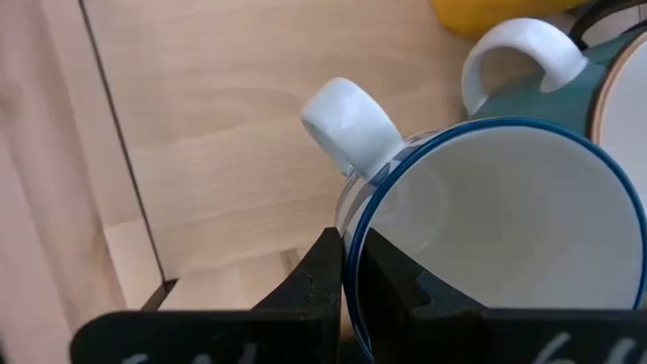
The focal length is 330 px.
Query: What distance is pixel column 86, row 92 from the camera at?
Result: approximately 24 cm
Query: Figure out whether pixel column 75, row 73 or the handle located at column 349, row 127 is nearer the camera.
Result: the handle located at column 349, row 127
Query: In three-dimensional space, how far apart are pixel column 221, row 101 and the handle located at column 349, row 127?
Result: approximately 15 cm
Query: I need to know: is pixel column 62, row 198 over 40 cm from the camera? Answer yes or no.
Result: no
Query: Distance of pixel column 159, row 126 from the lens?
Result: approximately 21 cm
Query: Judging by depth only, is pixel column 221, row 101 nearer to the viewer than pixel column 132, row 254? Answer yes or no.
Result: yes
Query: Tell me the distance from the viewpoint to pixel column 229, row 237.
Result: approximately 22 cm
